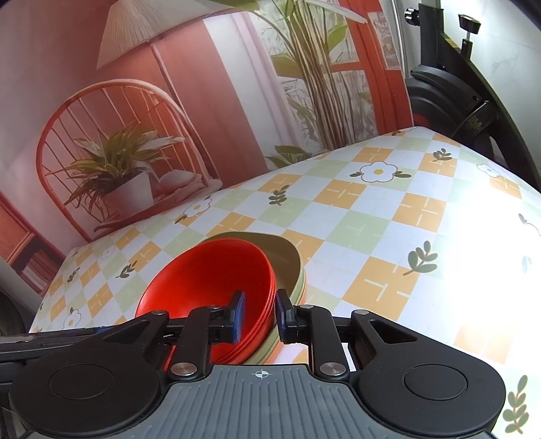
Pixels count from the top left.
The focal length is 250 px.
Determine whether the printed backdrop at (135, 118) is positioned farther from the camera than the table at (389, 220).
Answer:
yes
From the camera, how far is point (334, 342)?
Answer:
approx. 2.7 in
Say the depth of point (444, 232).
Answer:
approx. 8.6 in
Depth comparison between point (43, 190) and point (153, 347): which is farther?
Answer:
point (43, 190)
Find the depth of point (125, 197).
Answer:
approx. 22.6 in
